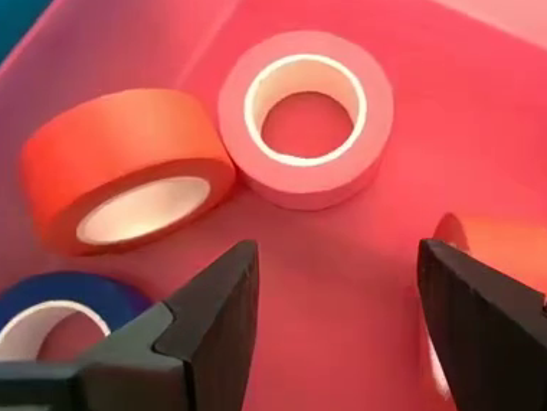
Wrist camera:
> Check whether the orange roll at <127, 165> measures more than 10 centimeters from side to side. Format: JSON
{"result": false}
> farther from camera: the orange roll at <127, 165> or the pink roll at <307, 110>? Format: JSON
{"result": "pink roll"}
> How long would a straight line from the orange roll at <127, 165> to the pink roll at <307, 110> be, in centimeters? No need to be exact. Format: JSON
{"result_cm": 8}
